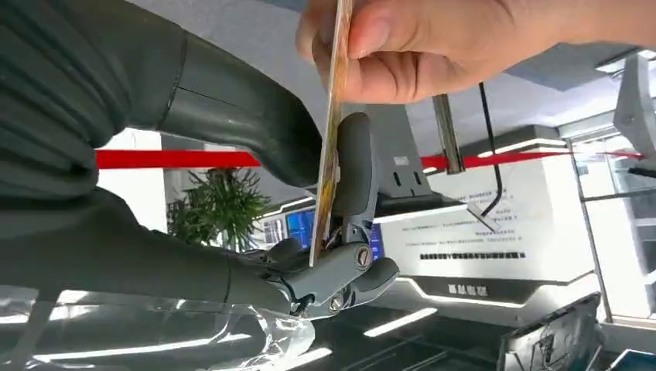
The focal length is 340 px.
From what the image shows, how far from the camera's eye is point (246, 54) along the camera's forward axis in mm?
2002
